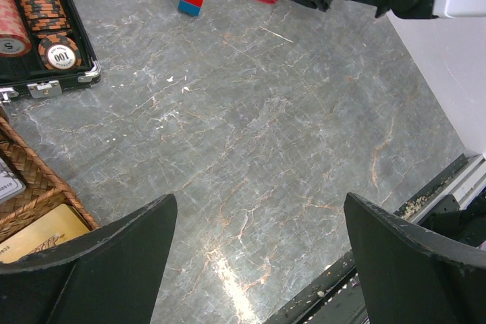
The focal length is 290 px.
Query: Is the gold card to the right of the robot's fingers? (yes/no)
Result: No.
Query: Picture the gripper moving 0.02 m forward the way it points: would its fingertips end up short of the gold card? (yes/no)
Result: Yes.
